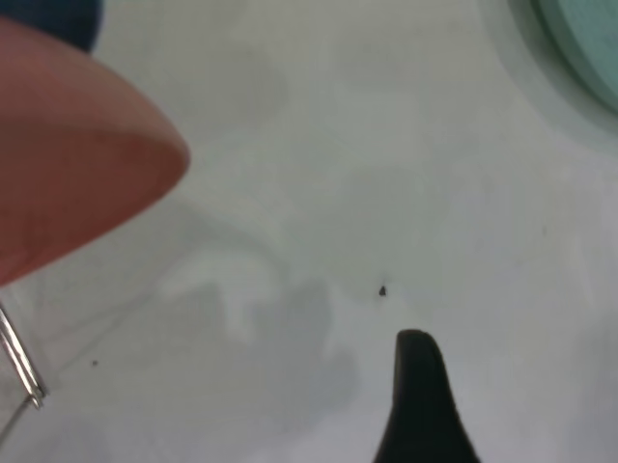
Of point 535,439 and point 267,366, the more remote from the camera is point 535,439.
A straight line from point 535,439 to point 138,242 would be 21.9 cm long.
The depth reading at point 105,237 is 22.7 cm.
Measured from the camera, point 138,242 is 23.1 cm away.
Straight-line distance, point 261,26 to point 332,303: 12.5 cm.
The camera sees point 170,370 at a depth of 23.4 cm.
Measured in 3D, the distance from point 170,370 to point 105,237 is 5.8 cm.
